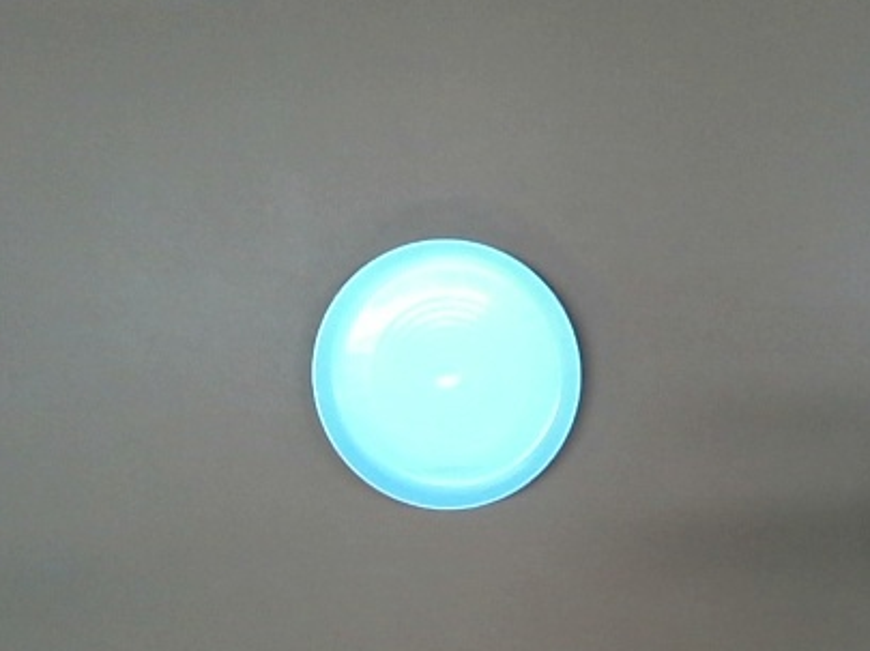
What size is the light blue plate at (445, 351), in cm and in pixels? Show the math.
Actual span ≈ 18.7 cm
Edges: (312, 374), (581, 374)
Span in the image = 581 − 312 = 269 px
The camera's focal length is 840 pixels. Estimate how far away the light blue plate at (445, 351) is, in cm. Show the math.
Distance = focal length × actual span ÷ span in the image = 840 × 18.7 ÷ 269 = 58.4 cm
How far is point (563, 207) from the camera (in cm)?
57.4
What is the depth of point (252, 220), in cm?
58.2
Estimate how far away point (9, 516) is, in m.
0.610
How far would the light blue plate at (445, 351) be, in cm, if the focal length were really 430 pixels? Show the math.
Distance = focal length × actual span ÷ span in the image = 430 × 18.7 ÷ 269 = 29.9 cm
